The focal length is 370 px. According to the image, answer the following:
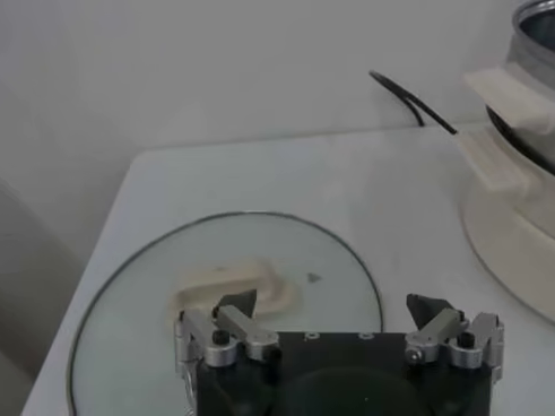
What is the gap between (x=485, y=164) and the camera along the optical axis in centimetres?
29.5

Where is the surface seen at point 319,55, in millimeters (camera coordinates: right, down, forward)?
(59, -211, 512)

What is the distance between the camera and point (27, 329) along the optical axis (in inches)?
33.50

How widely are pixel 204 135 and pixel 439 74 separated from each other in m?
0.367

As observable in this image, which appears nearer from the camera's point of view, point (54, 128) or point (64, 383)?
point (64, 383)

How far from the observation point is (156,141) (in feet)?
1.918

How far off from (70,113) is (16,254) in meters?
0.321

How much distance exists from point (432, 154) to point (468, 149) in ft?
0.732

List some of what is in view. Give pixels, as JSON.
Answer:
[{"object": "glass lid", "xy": [231, 244]}]

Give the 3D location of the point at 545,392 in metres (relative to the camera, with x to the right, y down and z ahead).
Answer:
(0.216, 0.149, 0.277)

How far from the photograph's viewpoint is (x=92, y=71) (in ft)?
1.689

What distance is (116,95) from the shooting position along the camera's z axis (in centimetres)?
53.7

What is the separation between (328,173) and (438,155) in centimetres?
16.8

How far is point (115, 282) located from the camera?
1.308ft

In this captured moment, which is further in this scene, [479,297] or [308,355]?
[479,297]

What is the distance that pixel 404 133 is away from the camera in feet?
1.881

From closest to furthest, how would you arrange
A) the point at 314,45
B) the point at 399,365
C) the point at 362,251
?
the point at 399,365 → the point at 362,251 → the point at 314,45

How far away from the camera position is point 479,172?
291 millimetres
